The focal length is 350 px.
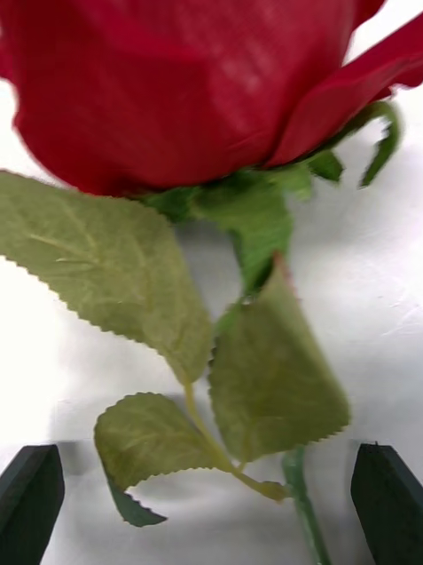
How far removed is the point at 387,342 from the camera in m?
0.109

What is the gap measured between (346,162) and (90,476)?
0.415 ft

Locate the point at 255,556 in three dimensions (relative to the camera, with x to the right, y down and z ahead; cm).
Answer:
(1.5, 9.0, 11.3)

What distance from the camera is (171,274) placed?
0.076 metres

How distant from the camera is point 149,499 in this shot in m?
0.111

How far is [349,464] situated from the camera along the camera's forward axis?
4.40 inches

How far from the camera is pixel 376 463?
9.5 centimetres

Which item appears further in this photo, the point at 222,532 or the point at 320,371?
the point at 222,532

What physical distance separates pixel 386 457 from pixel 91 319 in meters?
0.088

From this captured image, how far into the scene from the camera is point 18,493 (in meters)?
0.081

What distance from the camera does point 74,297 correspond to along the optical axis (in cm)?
9.2

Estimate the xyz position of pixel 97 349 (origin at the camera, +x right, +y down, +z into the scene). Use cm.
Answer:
(-3.5, 2.1, 10.7)

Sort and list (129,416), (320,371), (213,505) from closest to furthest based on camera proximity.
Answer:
(320,371) < (129,416) < (213,505)

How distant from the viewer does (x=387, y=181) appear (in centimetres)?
10.5

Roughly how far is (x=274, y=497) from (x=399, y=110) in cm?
12.6

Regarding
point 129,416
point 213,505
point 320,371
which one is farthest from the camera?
point 213,505

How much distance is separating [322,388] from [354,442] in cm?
5.9

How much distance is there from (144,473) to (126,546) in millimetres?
36

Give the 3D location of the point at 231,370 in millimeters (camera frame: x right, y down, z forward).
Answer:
(4, 19, 76)

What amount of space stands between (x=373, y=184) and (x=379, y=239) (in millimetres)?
17

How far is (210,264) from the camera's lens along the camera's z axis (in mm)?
106

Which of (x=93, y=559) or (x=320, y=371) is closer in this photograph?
(x=320, y=371)
